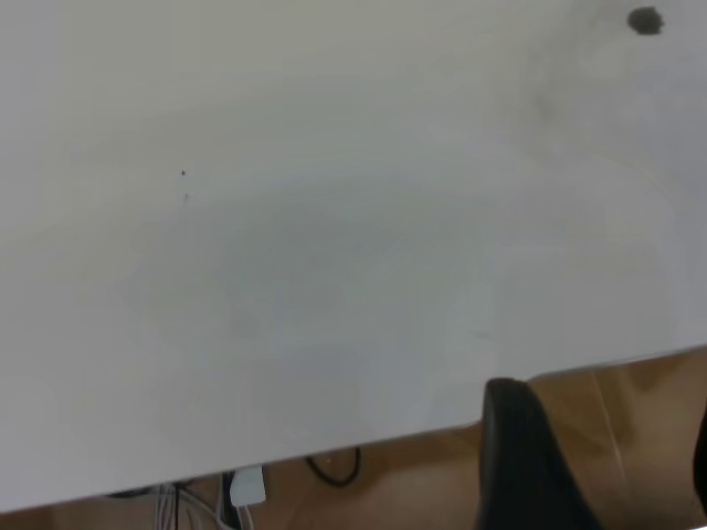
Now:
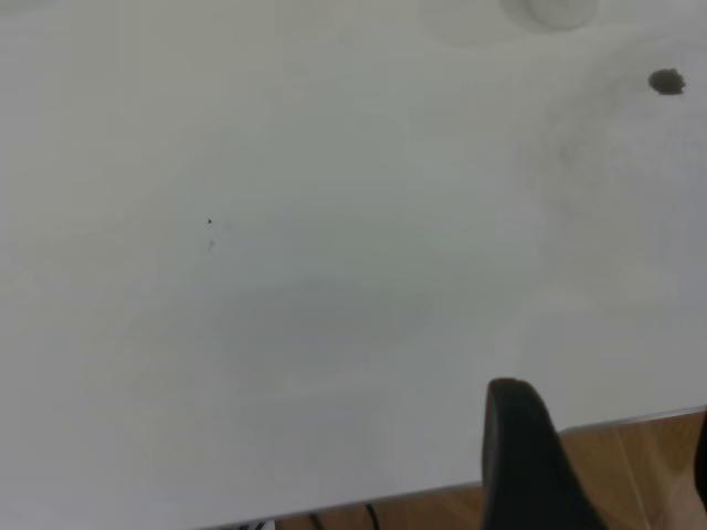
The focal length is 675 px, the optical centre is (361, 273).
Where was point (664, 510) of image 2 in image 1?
[630, 427]
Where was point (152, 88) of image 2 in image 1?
[120, 33]
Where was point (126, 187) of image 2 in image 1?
[100, 140]
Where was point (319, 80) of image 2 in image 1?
[294, 22]
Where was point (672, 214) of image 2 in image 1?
[647, 159]
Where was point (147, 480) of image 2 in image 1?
[142, 433]
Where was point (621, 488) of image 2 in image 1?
[590, 407]
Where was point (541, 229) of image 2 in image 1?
[520, 176]
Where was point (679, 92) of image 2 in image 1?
[657, 32]
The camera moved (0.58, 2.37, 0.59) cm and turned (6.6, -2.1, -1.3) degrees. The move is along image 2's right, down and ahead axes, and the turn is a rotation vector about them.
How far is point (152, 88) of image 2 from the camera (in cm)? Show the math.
Same point in image 1: (120, 33)
Lens distortion: small
Corrected for the turn = (120, 33) rotated by (-6.6, 2.1, 1.3) degrees = (159, 115)
Parallax in y = 115 - 88 = 27 px
Pixels from centre = 115 - 273 = -158 px
Depth = (focal length * move down - pixels from centre * move ahead) / parallax = (675 * 2.37 - (-158) * 0.59) / 27 = (1599.75 - (-93.22)) / 27 = 1692.97 / 27 = 62.7 cm
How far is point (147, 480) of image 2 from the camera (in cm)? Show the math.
Same point in image 1: (142, 433)
Lens distortion: small
Corrected for the turn = (142, 433) rotated by (-6.6, 2.1, 1.3) degrees = (158, 511)
Parallax in y = 511 - 480 = 31 px
Pixels from centre = 511 - 273 = 238 px
Depth = (focal length * move down - pixels from centre * move ahead) / parallax = (675 * 2.37 - 238 * 0.59) / 31 = (1599.75 - 140.42) / 31 = 1459.33 / 31 = 47.1 cm
